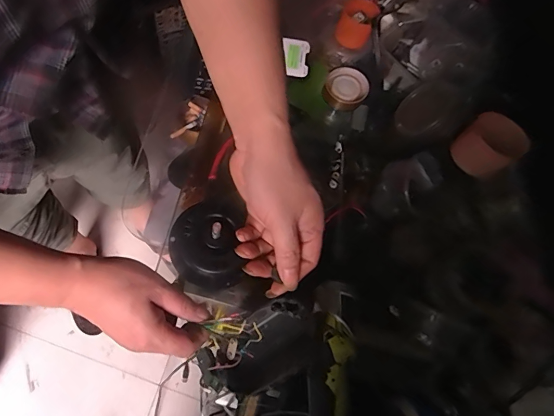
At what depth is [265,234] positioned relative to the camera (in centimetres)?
40.7

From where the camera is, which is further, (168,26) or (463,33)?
(168,26)

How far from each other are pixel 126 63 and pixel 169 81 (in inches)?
6.04

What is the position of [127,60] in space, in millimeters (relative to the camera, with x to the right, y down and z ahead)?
(-503, -495, 1264)

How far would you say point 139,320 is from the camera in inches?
13.70

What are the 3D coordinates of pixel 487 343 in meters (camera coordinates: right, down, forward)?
(0.233, 0.153, 0.492)

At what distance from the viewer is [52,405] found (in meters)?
1.122

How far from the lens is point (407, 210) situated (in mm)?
522

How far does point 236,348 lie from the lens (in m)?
0.463

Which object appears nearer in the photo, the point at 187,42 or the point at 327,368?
the point at 327,368

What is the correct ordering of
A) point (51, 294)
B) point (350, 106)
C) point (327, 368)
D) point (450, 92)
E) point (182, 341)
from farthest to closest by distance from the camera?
point (350, 106) → point (450, 92) → point (327, 368) → point (182, 341) → point (51, 294)

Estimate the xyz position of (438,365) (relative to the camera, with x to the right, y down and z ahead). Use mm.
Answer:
(184, 185, 499)

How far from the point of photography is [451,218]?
0.517 m

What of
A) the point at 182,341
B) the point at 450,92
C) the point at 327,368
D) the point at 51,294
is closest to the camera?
the point at 51,294

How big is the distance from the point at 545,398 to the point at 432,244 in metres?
0.189

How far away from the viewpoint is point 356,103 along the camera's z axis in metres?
0.616

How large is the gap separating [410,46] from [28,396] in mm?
1346

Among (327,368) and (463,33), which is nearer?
(327,368)

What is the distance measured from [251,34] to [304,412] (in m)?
0.455

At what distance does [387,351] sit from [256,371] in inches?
6.83

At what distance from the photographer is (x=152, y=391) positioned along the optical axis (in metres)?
1.176

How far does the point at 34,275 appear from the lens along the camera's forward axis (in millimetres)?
310

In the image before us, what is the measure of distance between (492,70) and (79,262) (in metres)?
0.579
